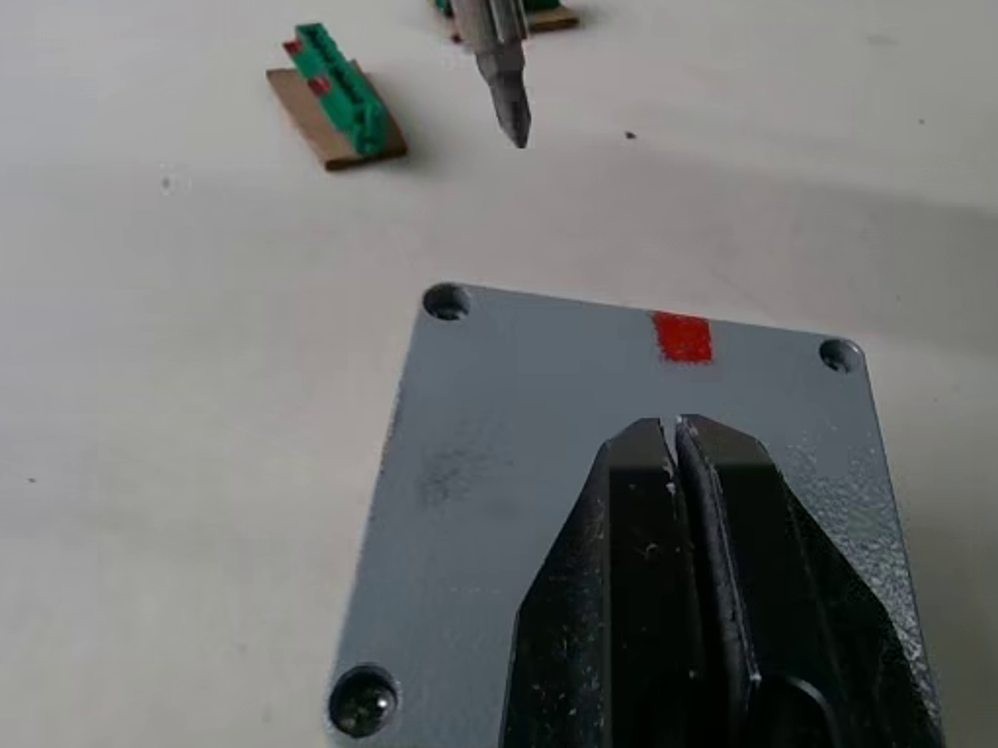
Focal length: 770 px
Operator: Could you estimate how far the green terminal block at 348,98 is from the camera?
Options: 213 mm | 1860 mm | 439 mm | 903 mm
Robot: 213 mm
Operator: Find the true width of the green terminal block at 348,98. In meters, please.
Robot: 0.014 m
